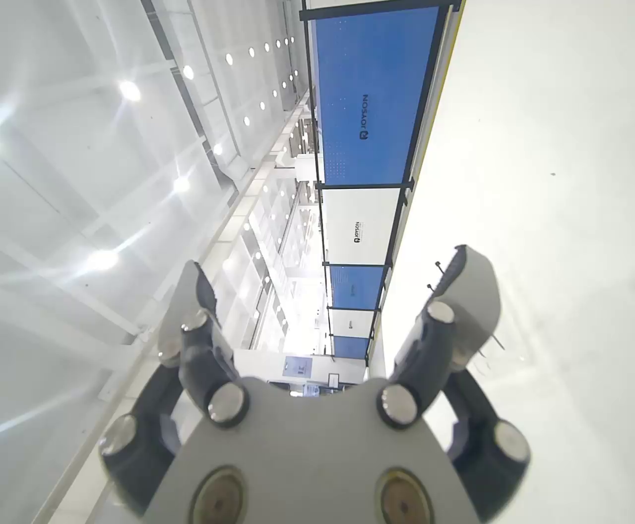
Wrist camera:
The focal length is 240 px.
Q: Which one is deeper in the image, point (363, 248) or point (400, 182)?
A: Point (363, 248)
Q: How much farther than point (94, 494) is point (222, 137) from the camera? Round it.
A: 1.5m
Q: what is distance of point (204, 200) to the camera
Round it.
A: 3.5m
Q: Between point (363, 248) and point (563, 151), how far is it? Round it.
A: 3.1m
